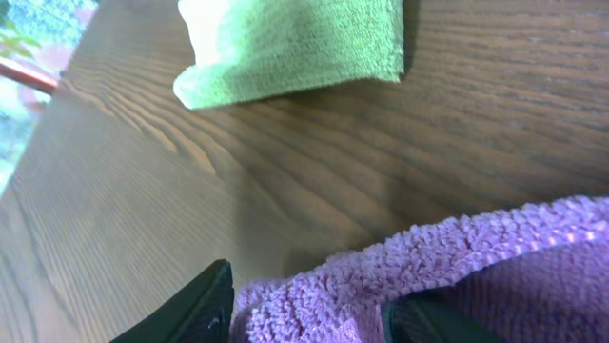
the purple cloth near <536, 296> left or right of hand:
Right
